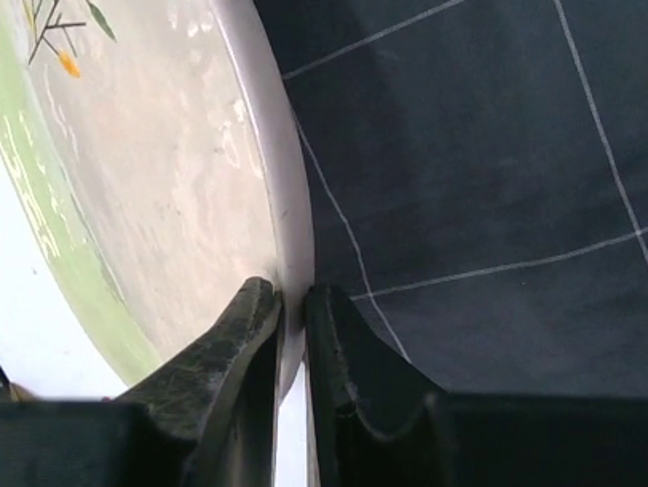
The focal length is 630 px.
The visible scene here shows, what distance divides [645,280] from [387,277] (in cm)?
8.7

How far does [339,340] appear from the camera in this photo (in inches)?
3.90

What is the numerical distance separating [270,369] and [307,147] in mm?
152

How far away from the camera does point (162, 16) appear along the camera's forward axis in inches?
6.00

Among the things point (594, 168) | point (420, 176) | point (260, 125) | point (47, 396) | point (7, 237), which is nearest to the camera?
point (260, 125)

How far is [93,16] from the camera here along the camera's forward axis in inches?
6.73

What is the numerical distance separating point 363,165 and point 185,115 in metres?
0.08

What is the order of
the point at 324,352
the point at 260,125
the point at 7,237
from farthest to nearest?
the point at 7,237 → the point at 260,125 → the point at 324,352

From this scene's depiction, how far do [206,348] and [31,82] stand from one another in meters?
0.15

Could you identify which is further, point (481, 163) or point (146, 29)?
point (481, 163)

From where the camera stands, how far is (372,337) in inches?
4.02

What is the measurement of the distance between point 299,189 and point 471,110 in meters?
0.09

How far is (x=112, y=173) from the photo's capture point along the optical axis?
0.19 meters

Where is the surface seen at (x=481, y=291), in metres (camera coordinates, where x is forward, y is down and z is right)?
(0.227, 0.017, 0.056)

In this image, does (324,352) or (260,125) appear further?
(260,125)

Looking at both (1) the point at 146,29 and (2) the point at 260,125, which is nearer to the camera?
(2) the point at 260,125

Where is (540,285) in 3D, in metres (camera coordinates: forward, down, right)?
(0.218, 0.014, 0.074)

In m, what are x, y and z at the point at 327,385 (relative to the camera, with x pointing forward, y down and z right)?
(0.083, 0.018, 0.000)

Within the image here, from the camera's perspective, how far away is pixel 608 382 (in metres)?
0.22

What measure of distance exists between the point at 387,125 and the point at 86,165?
4.00 inches

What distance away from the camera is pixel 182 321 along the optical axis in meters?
0.20

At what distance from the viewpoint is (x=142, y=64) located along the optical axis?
165 mm

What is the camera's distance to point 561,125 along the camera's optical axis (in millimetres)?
195
